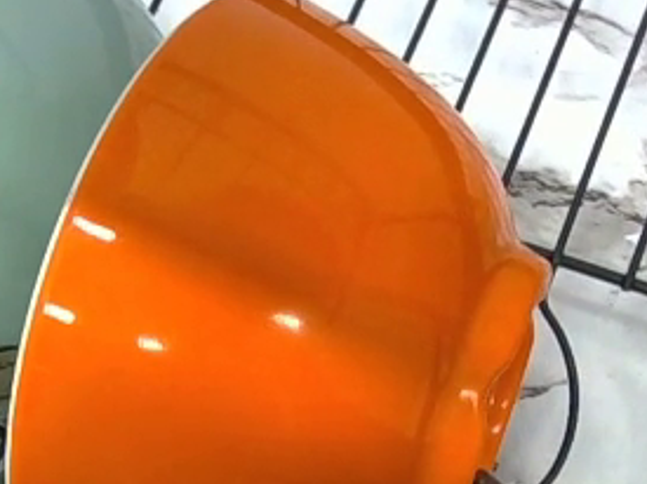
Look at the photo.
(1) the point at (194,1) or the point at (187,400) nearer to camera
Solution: I'd say the point at (187,400).
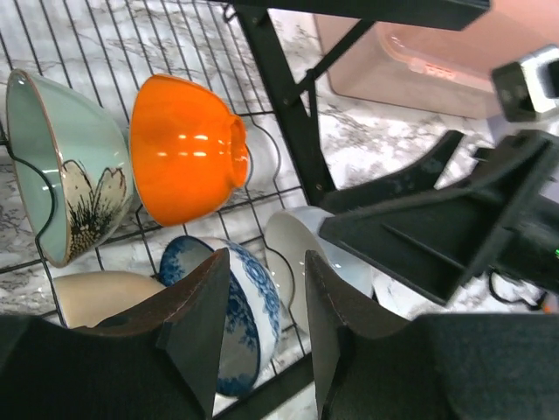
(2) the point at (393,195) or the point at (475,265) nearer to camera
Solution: I'd say the point at (475,265).
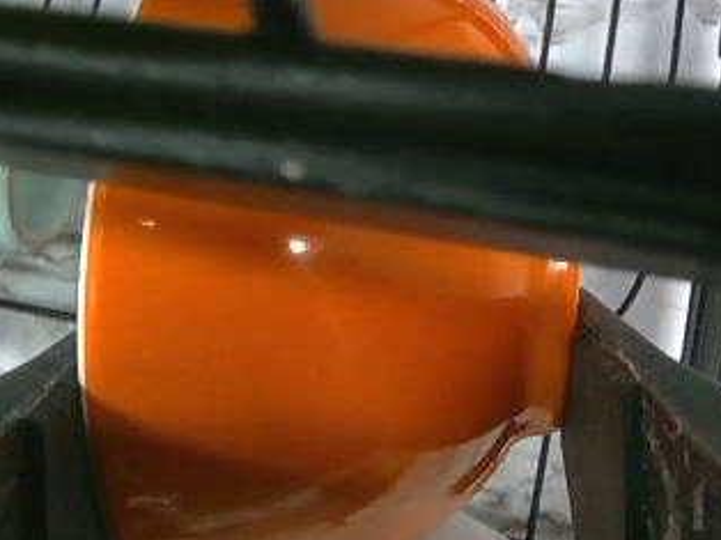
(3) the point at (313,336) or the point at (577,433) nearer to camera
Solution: I'd say the point at (313,336).
